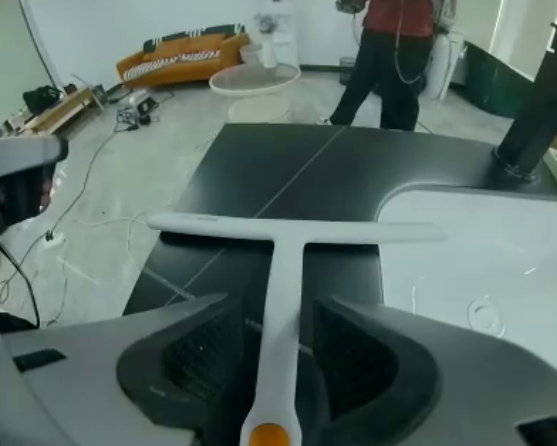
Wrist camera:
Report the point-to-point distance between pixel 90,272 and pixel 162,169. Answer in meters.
Around 0.84 meters.
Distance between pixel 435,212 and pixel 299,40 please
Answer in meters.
Around 2.88 meters.
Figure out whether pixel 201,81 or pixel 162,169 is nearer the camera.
Pixel 162,169.
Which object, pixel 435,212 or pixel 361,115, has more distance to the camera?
Pixel 361,115.
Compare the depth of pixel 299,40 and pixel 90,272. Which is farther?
Pixel 299,40.
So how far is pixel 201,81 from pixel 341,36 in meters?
Around 1.89 meters.
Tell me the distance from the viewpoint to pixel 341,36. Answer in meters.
Around 1.88 meters.
